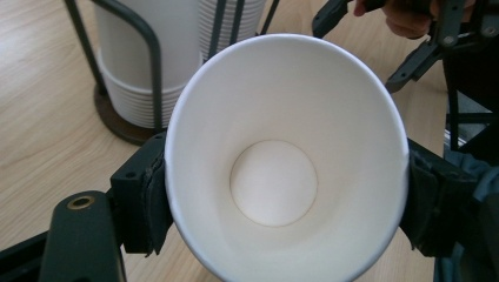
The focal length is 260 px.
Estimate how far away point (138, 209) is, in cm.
6.7
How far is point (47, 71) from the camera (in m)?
0.237
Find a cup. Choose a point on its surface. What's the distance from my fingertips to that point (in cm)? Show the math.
Where the fingertips would meet: at (272, 155), depth ≈ 11.2 cm
Cup: at (288, 159), depth ≈ 12.9 cm
Ahead = object depth − fingertip depth = 12.9 − 11.2 = 1.7 cm
Right of the fingertips ≈ 1.0 cm
Down from the fingertips ≈ 0.3 cm
Distance = √(ahead² + right² + down²) = √(1.7² + 1.0² + 0.3²) = 2.0 cm
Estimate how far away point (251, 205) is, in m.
0.125
